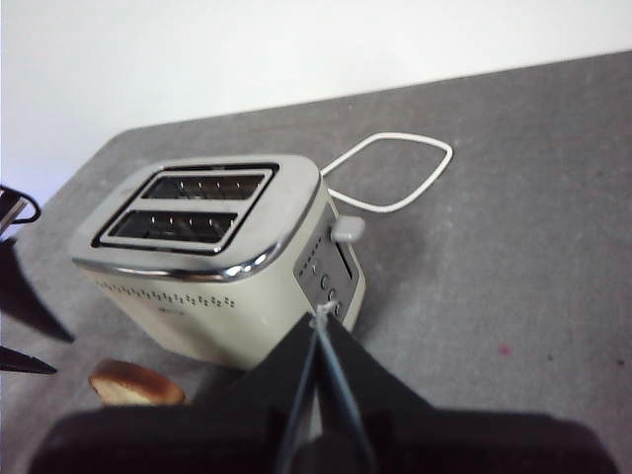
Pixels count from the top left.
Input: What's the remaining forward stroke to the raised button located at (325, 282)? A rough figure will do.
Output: 9 inches
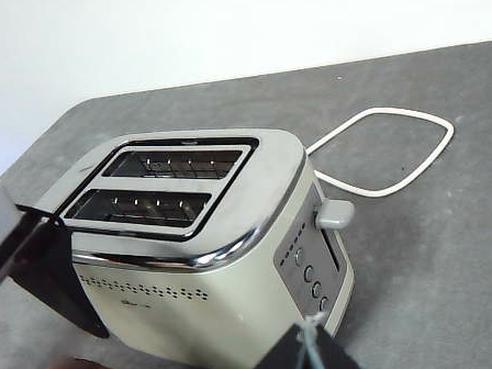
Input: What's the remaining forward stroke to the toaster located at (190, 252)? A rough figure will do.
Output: 8 inches
